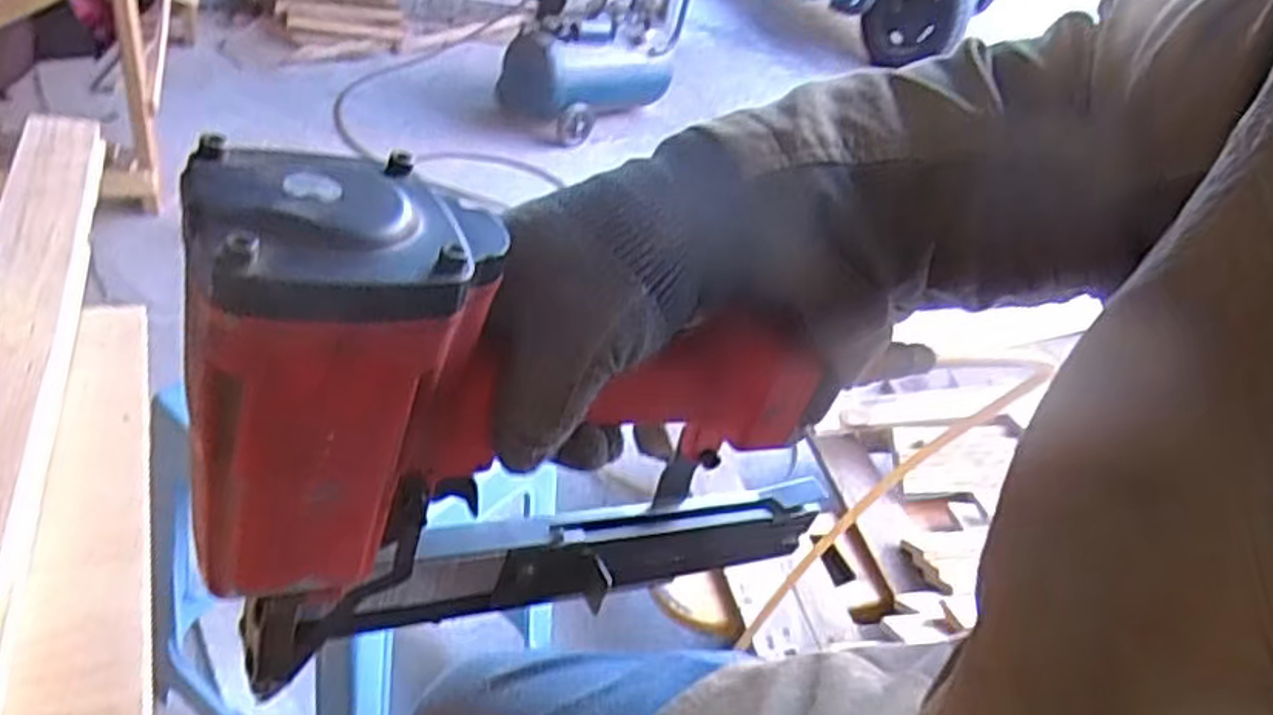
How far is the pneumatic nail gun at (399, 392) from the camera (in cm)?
35.8
